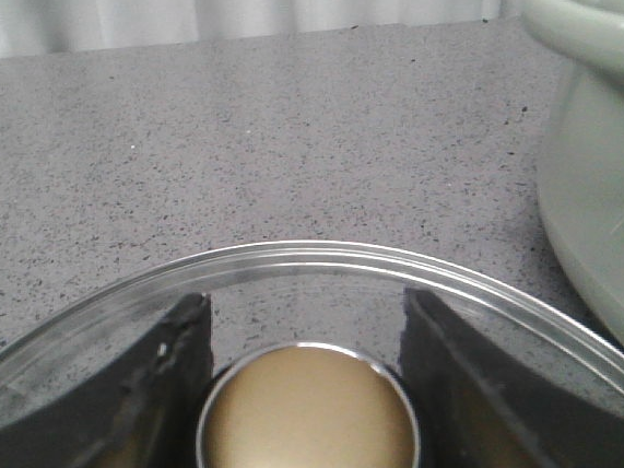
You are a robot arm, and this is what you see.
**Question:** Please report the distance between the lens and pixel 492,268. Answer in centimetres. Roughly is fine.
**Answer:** Roughly 24 cm from the viewpoint.

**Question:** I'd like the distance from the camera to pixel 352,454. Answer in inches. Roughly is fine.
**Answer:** That's 3 in.

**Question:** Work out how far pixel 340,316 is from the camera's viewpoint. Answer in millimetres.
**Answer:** Depth: 217 mm.

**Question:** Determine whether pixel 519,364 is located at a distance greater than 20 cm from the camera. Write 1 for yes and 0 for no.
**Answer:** 0

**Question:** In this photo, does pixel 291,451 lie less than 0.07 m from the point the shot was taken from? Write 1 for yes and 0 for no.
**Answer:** 0

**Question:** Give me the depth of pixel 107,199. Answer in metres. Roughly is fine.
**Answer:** That's 0.30 m.

